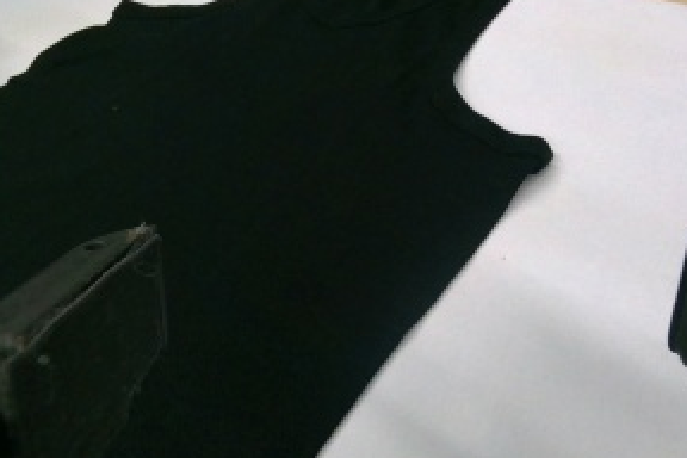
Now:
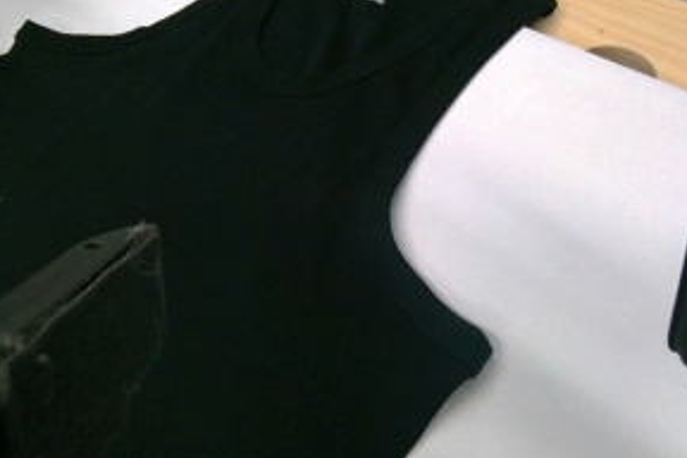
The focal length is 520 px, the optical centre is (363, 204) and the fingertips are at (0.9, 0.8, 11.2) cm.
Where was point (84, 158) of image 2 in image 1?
[184, 77]
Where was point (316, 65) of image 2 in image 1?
[373, 8]
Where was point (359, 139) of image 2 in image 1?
[418, 44]
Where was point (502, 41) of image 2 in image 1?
out of view
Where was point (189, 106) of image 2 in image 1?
[270, 40]
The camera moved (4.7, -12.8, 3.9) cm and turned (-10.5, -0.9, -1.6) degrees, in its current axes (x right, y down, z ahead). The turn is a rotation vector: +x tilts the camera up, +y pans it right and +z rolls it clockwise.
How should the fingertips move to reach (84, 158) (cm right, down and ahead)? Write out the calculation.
Same point in image 1: (184, 77)
Lens distortion: small
With the camera's turn undone = (184, 77) rotated by (10.5, 0.9, 1.6) degrees = (187, -34)
Shift in y = -34 − 158 = -192 px
Pixels from centre = -34 − 204 = -238 px
Depth = (focal length × move down − pixels from centre × move ahead) / shift = (520 × (-12.8) − (-238) × 3.9) / (-192) = (-6656 − (-928.2)) / (-192) = -5727.8 / (-192) = 29.8 cm
Right of the camera = (x − centre x) × depth / focal length = (84 − 363) × 29.8 / 520 = -16.0 cm
Down from the camera = (y − centre y) × depth / focal length = (158 − 204) × 29.8 / 520 = -2.6 cm
From the fingertips = (right, down, depth) − fingertips = (-16.0, -2.6, 29.8) − (0.9, 0.8, 11.2) = (-16.9, -3.4, 18.6) cm
Between the fingers? no
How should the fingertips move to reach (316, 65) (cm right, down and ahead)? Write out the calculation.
Same point in image 1: (373, 8)
Lens distortion: small
With the camera's turn undone = (373, 8) rotated by (10.5, 0.9, 1.6) degrees = (390, -110)
Shift in y = -110 − 65 = -175 px
Pixels from centre = -110 − 204 = -314 px
Depth = (focal length × move down − pixels from centre × move ahead) / shift = (520 × (-12.8) − (-314) × 3.9) / (-175) = (-6656 − (-1224.6)) / (-175) = -5431.4 / (-175) = 31.0 cm
Right of the camera = (x − centre x) × depth / focal length = (316 − 363) × 31.0 / 520 = -2.8 cm
Down from the camera = (y − centre y) × depth / focal length = (65 − 204) × 31.0 / 520 = -8.3 cm
From the fingertips = (right, down, depth) − fingertips = (-2.8, -8.3, 31.0) − (0.9, 0.8, 11.2) = (-3.7, -9.1, 19.8) cm
Between the fingers? no
